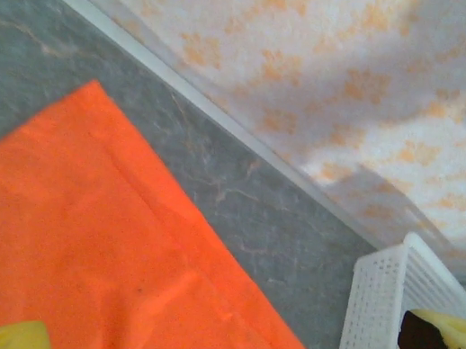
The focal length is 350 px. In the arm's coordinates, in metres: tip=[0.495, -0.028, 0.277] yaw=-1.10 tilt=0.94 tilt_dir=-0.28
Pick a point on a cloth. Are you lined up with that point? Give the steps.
Cloth: at (67, 228)
Going straight down, the gripper lands at: (15, 286)
Gap right in the picture ≈ 0.038 m
Gap up in the picture ≈ 0.047 m
Picture right, in the arm's axes = (cos(yaw), sin(yaw)) = (cos(-1.10), sin(-1.10)) = (0.454, -0.891)
Picture up, in the arm's axes = (-sin(yaw), cos(yaw)) = (0.891, 0.454)
Move = gap right × picture right + gap up × picture up = 0.038 × (0.454, -0.891) + 0.047 × (0.891, 0.454) = (0.059, -0.013) m
Target = tip + move = (0.495, -0.028) + (0.059, -0.013) = (0.554, -0.041) m
Distance to move = √(0.059² + (-0.013)²) = 0.060 m
Lined up (within 0.02 m)? 0.060 ≥ 0.02, so no
